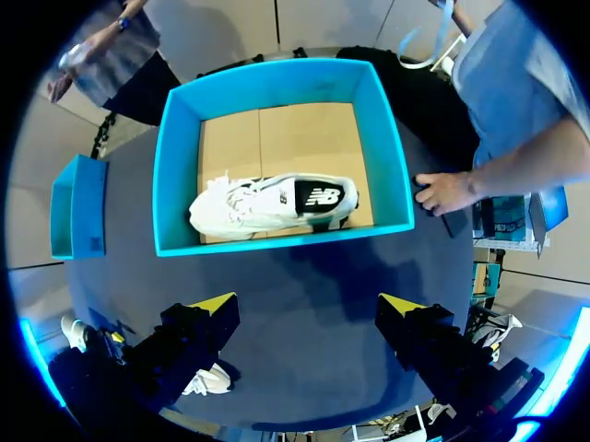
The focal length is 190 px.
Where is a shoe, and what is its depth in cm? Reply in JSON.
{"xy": [236, 209], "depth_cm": 27.5}
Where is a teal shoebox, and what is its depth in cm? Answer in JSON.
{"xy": [265, 85], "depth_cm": 28.8}
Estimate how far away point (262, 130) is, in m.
0.366
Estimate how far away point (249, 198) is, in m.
0.272
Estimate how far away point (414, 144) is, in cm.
38.5
